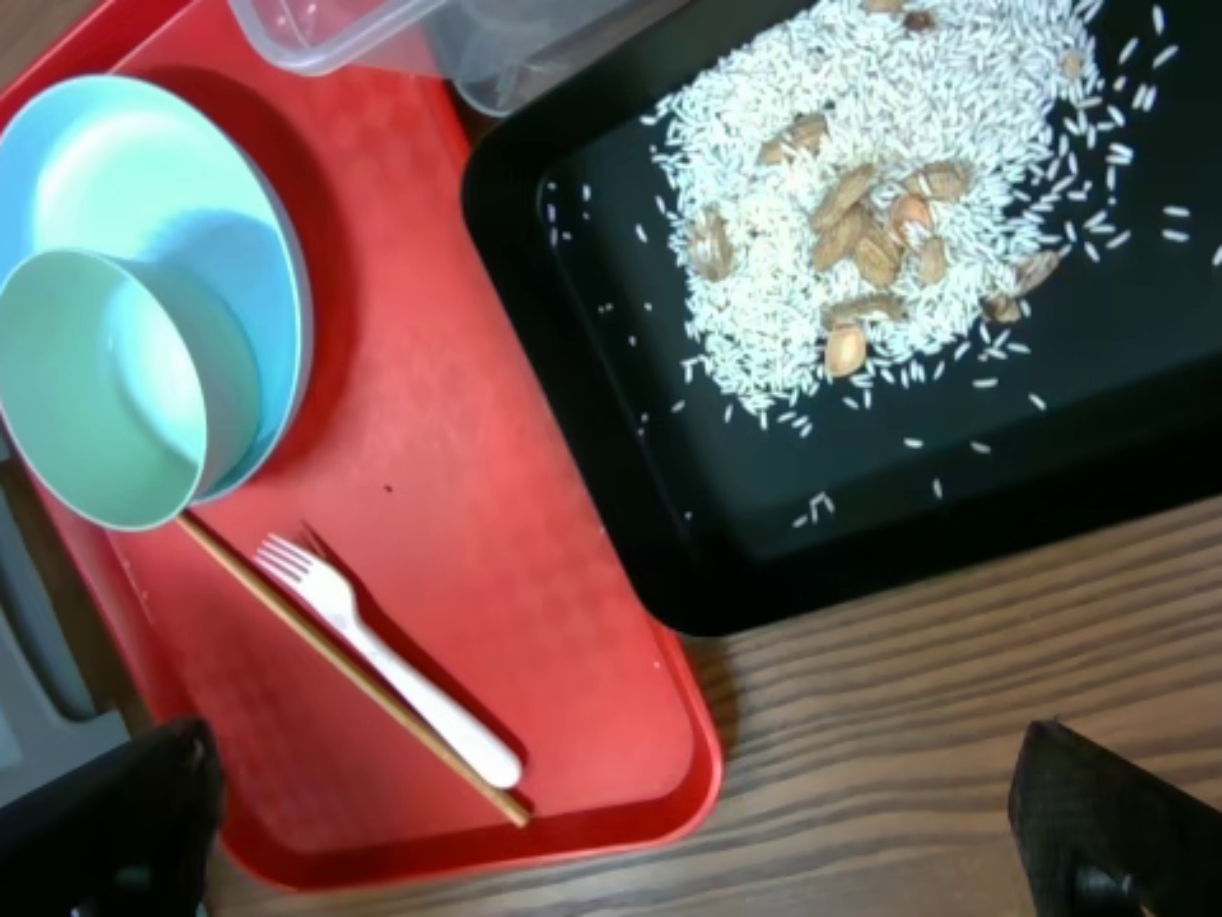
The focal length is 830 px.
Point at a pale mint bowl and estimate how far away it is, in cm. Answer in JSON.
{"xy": [123, 365], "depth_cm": 38.7}
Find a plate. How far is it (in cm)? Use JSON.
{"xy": [123, 179], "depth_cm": 36.0}
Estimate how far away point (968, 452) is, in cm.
27.6
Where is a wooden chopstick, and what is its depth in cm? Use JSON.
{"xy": [365, 678], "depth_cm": 38.8}
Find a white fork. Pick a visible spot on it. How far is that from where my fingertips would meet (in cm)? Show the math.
Where the fingertips would meet: at (614, 759), depth ≈ 9.5 cm
White fork: at (299, 569), depth ≈ 38.4 cm
Ahead = object depth - fingertip depth = 38.4 - 9.5 = 28.9 cm
Right of the fingertips ≈ -14.7 cm
Down from the fingertips ≈ 1.8 cm
Total distance = √(ahead² + right² + down²) = √(28.9² + (-14.7)² + 1.8²) = 32.5 cm
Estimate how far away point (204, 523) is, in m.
0.404
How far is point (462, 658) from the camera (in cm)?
37.2
